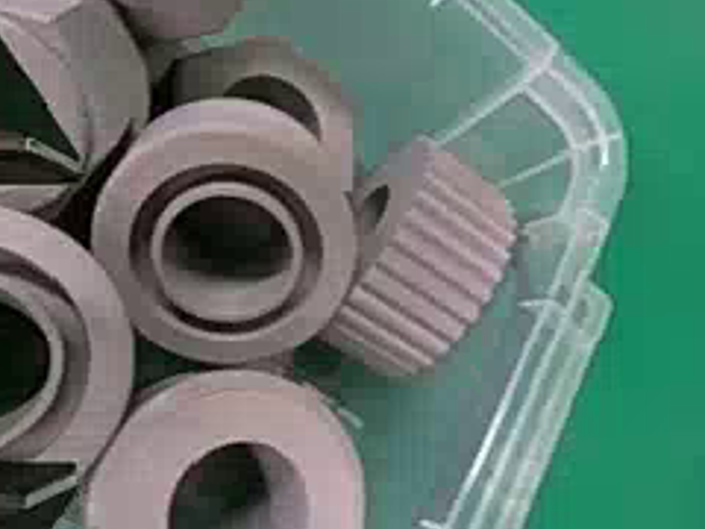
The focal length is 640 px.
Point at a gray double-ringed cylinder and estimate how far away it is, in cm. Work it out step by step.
Location: (224, 230)
Edge pixels: (164, 118), (289, 348)
Size in the image = √((289 - 164)² + (348 - 118)²) = 262 px
Physical size ≈ 9.8 cm
Depth = focal length · physical size / size in the image = 640 · 9.8 / 262 = 23.9 cm
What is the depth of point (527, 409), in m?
0.23
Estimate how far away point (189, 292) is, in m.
0.25
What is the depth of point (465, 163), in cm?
31.6
